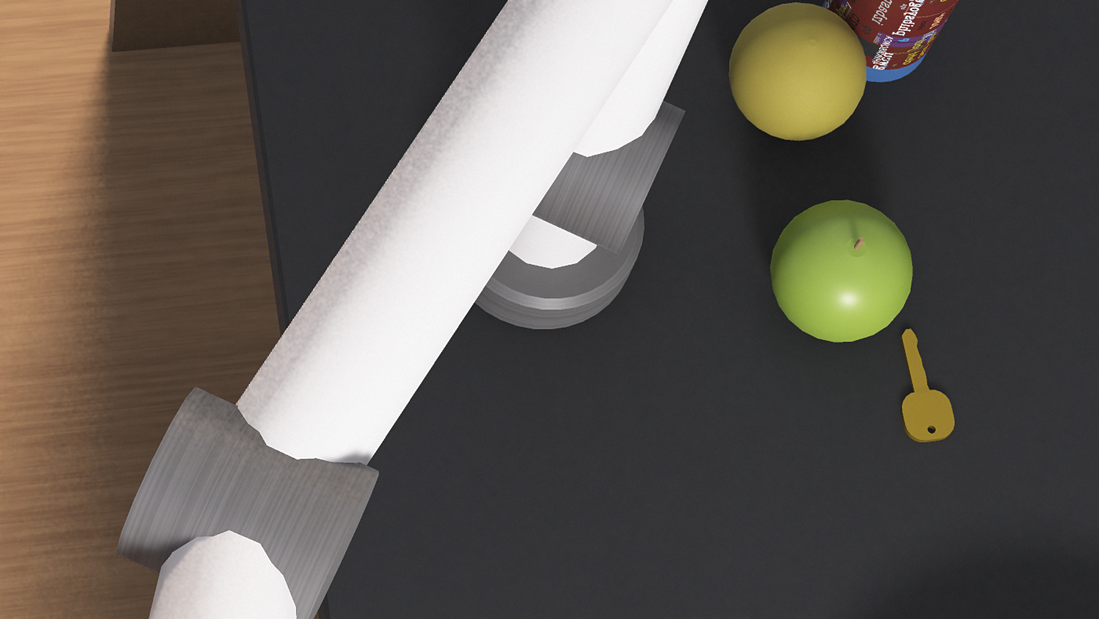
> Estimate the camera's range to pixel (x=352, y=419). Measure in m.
1.25 meters
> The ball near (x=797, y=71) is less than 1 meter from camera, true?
no
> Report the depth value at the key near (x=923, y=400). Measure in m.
1.59 meters
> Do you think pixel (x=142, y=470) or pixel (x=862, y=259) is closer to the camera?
pixel (x=862, y=259)
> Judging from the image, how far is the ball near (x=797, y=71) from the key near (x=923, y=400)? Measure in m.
0.17 meters
